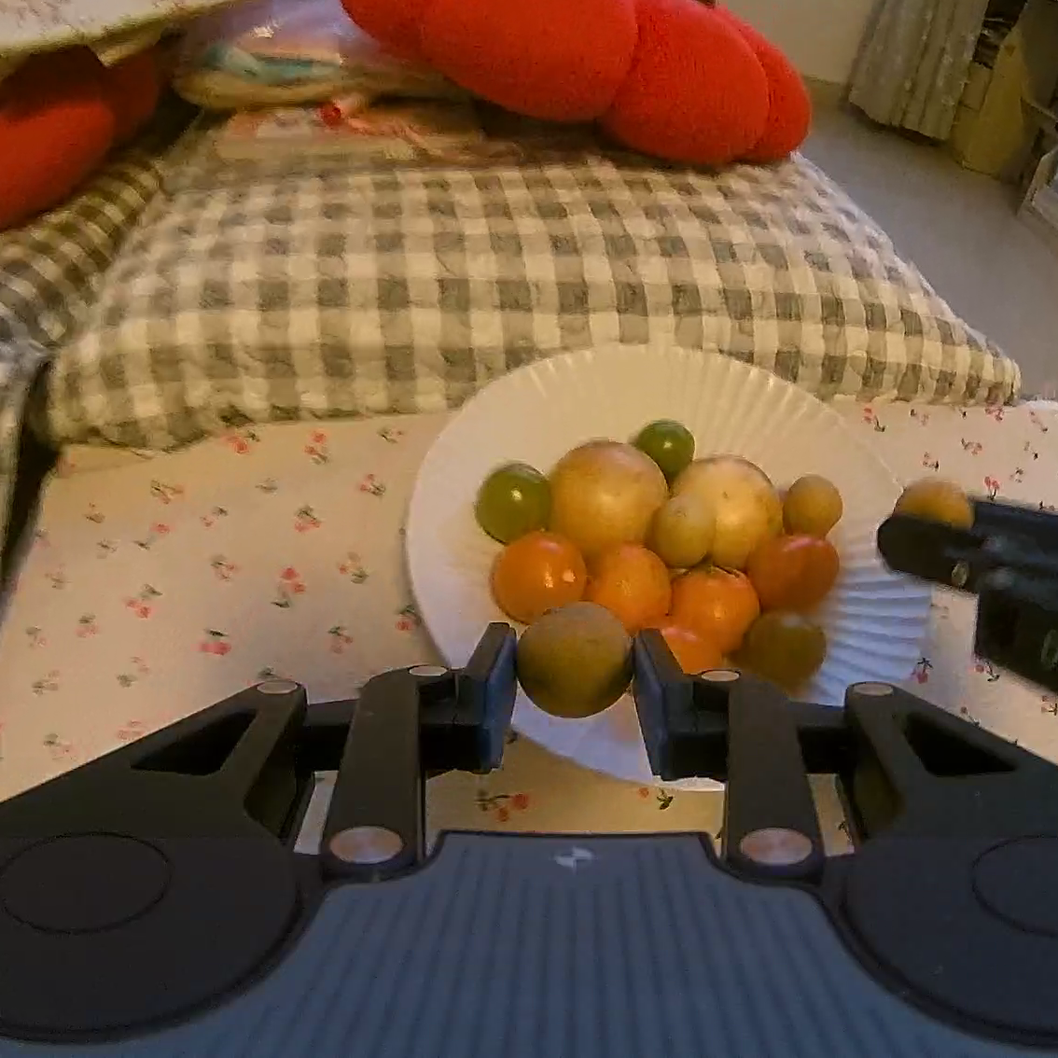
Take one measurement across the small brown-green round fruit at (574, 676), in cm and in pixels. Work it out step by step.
Actual size ~ 2.5 cm
Opposite edges: (574, 604), (574, 718)
Size in pixels = 718 - 604 = 114 px
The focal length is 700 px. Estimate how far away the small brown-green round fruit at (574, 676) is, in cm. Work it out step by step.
Depth = focal length * actual size / size in pixels = 700 * 2.5 / 114 = 15.4 cm
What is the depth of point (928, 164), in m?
1.830
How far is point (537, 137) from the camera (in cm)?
44.6
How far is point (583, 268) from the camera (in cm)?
35.4
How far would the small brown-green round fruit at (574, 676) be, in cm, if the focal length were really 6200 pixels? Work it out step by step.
Depth = focal length * actual size / size in pixels = 6200 * 2.5 / 114 = 136.0 cm
